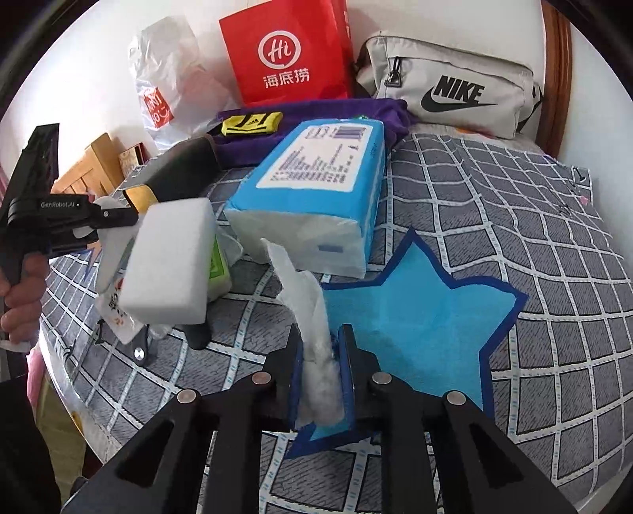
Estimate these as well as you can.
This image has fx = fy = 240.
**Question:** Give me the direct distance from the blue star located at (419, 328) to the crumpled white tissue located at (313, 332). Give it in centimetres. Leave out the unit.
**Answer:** 6.3

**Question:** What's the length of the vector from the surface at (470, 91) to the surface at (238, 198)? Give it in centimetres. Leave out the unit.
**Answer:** 41.8

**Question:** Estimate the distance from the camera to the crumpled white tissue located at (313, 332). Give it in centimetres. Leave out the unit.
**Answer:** 11.4

